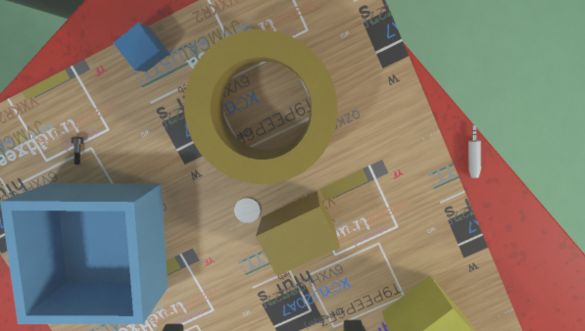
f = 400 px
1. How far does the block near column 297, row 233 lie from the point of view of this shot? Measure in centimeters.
31.4 cm
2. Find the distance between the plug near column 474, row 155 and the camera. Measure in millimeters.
341 mm
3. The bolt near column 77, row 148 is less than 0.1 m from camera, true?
Nope
